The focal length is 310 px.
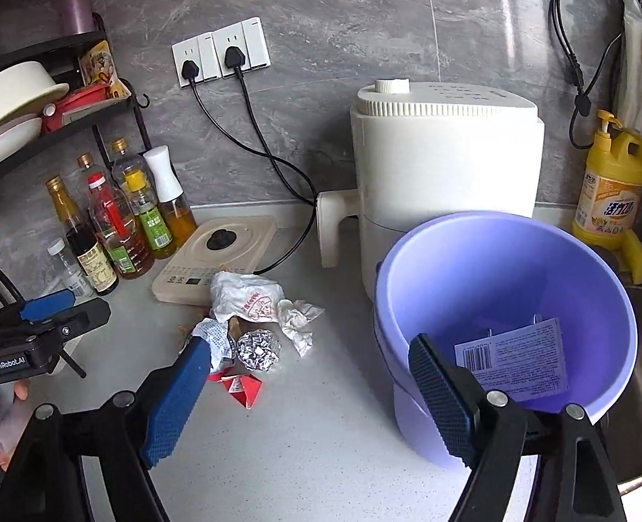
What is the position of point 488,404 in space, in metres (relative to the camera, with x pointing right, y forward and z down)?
(0.045, 0.066, 0.038)

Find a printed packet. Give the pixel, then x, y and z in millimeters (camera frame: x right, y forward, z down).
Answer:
(513, 356), at (164, 213, 81)

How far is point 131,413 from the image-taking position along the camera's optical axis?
6.2cm

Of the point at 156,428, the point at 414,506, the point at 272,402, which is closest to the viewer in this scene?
the point at 156,428

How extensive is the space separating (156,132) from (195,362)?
0.59 m

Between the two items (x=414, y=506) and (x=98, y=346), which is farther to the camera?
(x=98, y=346)

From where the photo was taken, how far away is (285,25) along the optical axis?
36.4 cm

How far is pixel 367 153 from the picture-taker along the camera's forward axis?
266 millimetres

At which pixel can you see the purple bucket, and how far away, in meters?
(506, 312), 0.267 meters

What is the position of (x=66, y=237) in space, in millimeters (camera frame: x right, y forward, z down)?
(-465, 417, -41)

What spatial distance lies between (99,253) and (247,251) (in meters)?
0.30

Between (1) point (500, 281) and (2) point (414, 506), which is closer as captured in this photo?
(2) point (414, 506)

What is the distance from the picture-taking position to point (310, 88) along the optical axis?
1.402 feet

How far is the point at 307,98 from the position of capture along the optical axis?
1.435 ft

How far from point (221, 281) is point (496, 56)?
508 millimetres

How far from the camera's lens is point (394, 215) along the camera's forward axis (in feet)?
0.91

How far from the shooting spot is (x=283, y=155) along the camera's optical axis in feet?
1.67

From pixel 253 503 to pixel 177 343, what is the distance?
9.70 inches

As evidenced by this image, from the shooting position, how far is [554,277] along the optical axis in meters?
0.21
